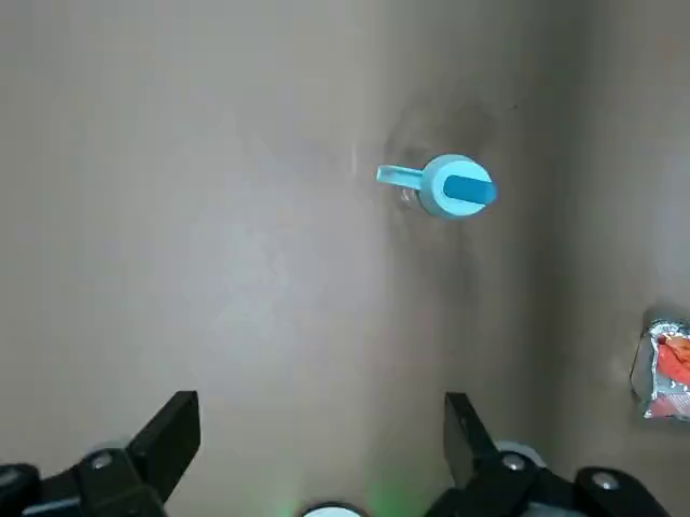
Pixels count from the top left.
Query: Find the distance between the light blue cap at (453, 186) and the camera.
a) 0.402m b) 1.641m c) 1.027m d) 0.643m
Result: a
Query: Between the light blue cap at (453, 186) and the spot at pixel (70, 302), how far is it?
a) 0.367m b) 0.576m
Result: b
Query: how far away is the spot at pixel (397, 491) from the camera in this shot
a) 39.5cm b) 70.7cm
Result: b
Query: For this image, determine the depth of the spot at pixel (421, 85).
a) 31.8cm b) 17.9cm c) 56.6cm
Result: c
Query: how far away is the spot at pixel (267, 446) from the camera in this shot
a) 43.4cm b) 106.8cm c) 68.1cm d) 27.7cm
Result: c
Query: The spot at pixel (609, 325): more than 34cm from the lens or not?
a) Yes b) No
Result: a
